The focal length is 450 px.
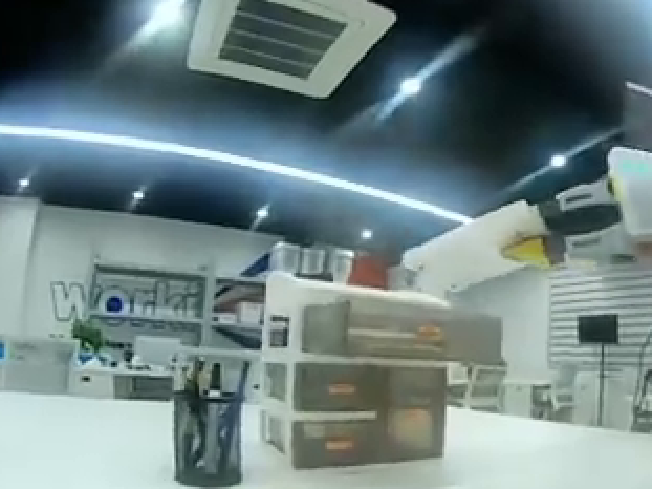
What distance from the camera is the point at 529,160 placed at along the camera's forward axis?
3755mm

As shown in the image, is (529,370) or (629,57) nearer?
(629,57)

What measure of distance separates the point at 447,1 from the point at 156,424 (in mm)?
2468

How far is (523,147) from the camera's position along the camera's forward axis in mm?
3586

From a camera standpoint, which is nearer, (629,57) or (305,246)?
(629,57)

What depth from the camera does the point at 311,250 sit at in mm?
5707

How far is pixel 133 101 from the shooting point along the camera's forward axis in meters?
3.298

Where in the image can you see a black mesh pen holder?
(206,439)

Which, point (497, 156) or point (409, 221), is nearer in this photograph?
point (497, 156)

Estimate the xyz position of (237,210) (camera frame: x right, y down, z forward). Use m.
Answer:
(-1.119, -0.445, 5.528)

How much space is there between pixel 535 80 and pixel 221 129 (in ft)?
8.368

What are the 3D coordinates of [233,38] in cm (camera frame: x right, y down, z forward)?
(-55.5, -112.2, 220.5)

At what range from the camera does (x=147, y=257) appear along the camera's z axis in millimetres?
5225

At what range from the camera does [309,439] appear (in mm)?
481

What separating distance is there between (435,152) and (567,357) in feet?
10.353

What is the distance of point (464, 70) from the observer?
279.6cm

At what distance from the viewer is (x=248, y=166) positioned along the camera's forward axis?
14.572 feet

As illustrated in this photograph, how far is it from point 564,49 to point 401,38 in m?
1.033
